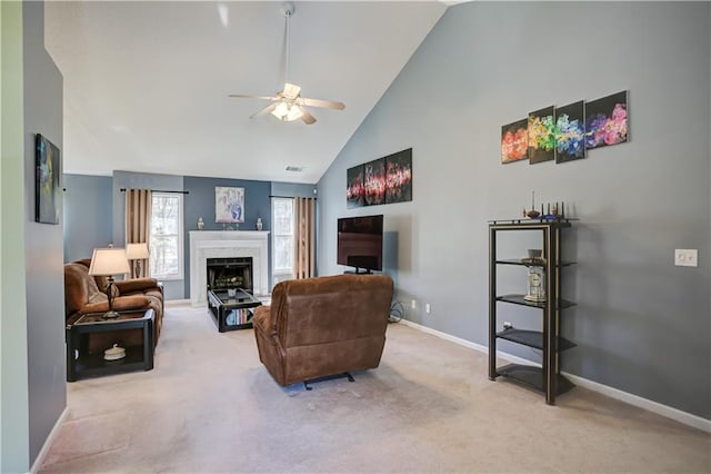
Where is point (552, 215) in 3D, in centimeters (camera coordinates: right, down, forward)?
(174, -19, 313)

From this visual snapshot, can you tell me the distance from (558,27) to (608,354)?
2.93 m

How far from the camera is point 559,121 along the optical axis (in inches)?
130

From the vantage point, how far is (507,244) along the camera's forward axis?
3793mm

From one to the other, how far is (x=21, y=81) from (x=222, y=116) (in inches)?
146

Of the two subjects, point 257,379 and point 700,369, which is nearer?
point 700,369

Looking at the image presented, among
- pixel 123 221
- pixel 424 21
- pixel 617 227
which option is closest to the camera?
pixel 617 227

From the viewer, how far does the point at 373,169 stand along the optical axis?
19.4 ft

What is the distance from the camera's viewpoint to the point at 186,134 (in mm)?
5660

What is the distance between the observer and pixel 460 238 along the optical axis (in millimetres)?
4332

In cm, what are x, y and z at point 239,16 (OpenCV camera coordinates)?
(-128, -243, 391)

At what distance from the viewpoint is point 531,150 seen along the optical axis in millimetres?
3535

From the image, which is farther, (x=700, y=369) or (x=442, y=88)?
(x=442, y=88)

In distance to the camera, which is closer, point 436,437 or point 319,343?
point 436,437

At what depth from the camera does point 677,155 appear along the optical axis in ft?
8.44

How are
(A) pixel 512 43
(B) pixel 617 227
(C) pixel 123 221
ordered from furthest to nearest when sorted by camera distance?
(C) pixel 123 221 > (A) pixel 512 43 > (B) pixel 617 227

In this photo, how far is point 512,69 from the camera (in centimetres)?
371

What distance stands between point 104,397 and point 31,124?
7.04ft

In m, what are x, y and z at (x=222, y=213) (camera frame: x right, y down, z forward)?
(-2.74, -0.49, 7.34)

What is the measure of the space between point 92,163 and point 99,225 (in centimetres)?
135

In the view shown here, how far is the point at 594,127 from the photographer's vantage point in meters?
3.02

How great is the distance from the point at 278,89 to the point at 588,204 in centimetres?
408

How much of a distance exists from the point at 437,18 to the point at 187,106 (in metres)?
3.59
